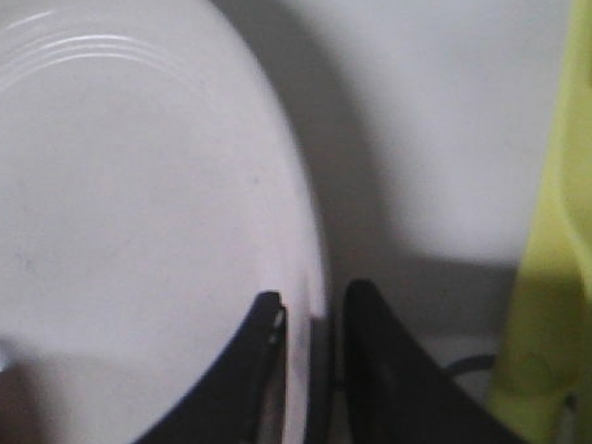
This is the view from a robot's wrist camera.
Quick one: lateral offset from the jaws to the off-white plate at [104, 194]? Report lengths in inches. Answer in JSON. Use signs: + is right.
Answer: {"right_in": -2.2}
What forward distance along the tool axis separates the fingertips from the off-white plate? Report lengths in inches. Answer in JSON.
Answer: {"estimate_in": 2.2}
